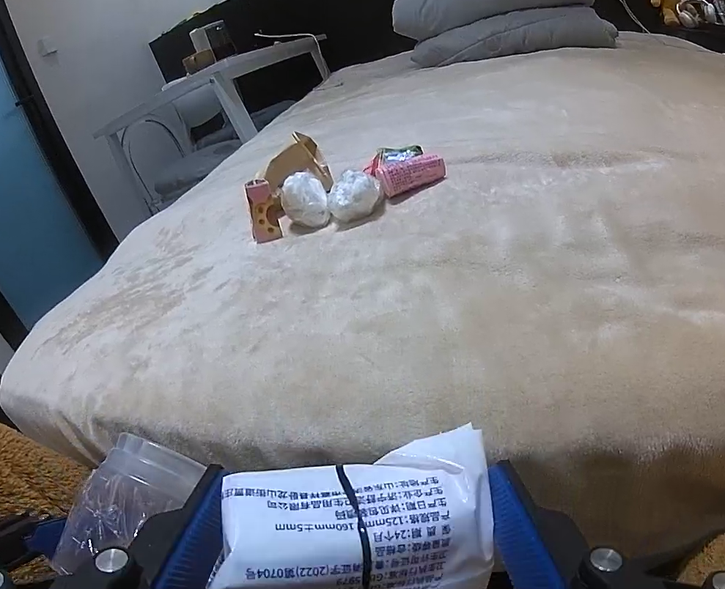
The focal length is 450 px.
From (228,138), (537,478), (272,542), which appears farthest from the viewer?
(228,138)

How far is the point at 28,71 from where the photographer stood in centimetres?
130.4

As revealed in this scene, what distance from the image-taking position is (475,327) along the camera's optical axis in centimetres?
26.4

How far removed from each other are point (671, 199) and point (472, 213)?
6.65 inches

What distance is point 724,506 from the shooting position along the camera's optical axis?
184 millimetres

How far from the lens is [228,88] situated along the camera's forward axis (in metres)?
1.197

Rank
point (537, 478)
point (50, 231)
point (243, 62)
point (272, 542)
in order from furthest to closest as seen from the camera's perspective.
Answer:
point (50, 231)
point (243, 62)
point (537, 478)
point (272, 542)

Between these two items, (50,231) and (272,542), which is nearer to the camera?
(272,542)

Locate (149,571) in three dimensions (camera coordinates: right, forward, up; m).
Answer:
(-0.041, 0.067, -0.052)

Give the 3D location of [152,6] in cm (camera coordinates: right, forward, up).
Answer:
(-111.4, 190.7, 163.8)

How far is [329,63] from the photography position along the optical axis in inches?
76.81

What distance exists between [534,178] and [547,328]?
19.2 centimetres

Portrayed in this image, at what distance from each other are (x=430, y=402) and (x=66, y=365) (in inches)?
14.32

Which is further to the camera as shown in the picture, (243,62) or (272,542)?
(243,62)

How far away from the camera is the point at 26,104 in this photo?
1319 millimetres

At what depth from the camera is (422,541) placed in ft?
0.309

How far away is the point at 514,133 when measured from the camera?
1.603 ft

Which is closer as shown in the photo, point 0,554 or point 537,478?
point 0,554

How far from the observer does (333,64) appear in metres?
1.956

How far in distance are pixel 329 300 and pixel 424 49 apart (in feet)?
4.330

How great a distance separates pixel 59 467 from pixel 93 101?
1989 millimetres

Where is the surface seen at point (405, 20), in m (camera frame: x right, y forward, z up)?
(0.142, 1.299, 0.925)

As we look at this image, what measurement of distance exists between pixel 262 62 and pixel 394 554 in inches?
62.71
